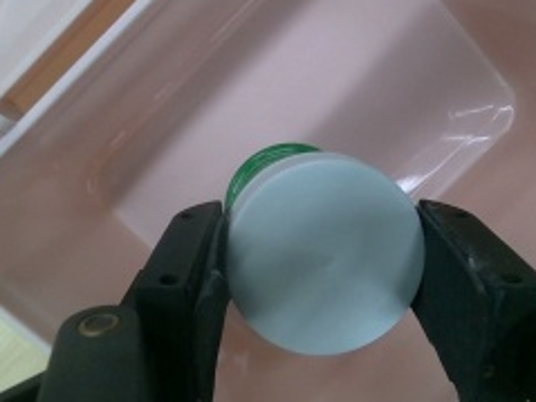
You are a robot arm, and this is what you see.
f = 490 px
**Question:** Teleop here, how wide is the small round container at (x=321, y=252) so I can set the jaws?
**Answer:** Around 39 millimetres.

